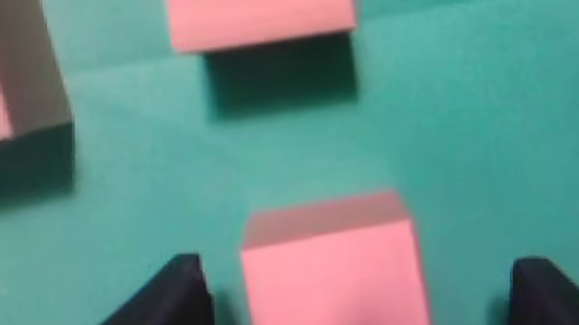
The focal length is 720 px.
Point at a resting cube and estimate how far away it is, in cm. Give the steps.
Location: (334, 278)
Opposite edges: (253, 323), (424, 293)
Span in the image = sqrt((424 - 253)**2 + (323 - 293)**2) = 174 px
Real span ~ 2.9 cm
Distance = focal length * real span / span in the image = 720 * 2.9 / 174 = 12.0 cm
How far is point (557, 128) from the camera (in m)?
0.151
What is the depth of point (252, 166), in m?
0.147
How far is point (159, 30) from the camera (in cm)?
14.4
